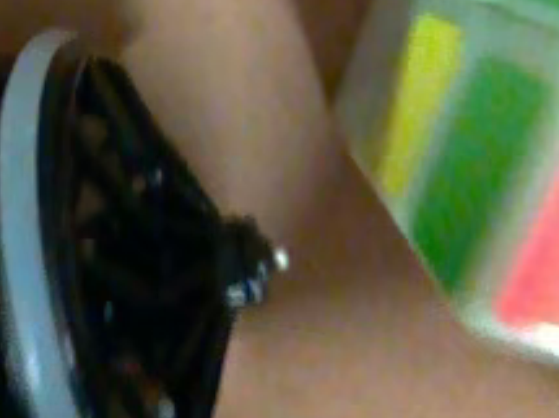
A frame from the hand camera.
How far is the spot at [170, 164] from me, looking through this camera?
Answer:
8.2 centimeters
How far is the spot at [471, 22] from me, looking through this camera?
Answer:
7.2 centimeters
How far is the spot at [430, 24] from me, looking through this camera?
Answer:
8.2 centimeters
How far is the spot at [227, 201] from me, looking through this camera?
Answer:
11.2 centimeters
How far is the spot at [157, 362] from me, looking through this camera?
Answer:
7.7 centimeters
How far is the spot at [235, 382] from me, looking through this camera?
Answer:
12.2 centimeters
